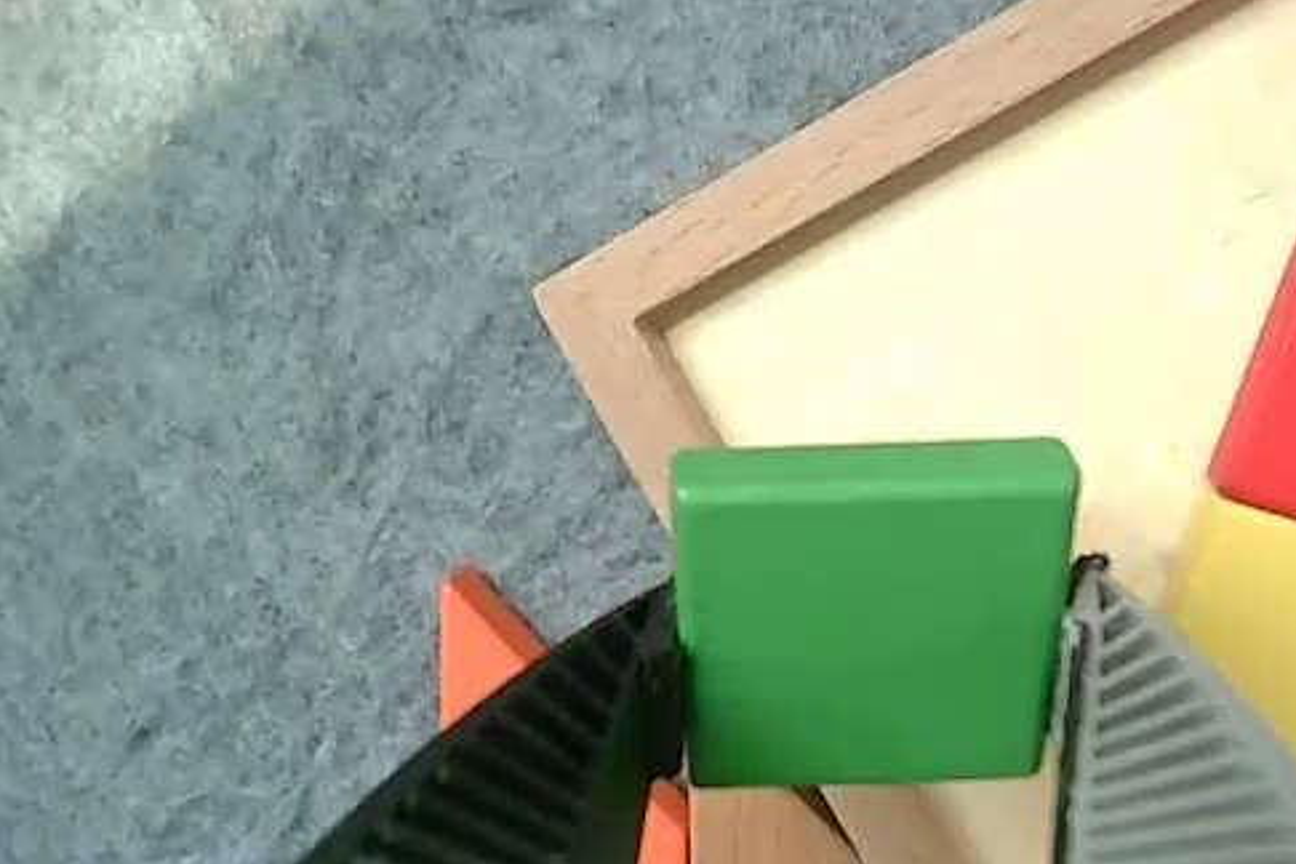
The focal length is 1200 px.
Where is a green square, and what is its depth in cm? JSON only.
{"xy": [865, 590], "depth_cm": 11.7}
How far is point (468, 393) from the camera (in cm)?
16.6
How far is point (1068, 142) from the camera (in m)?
0.145
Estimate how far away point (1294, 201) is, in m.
0.143
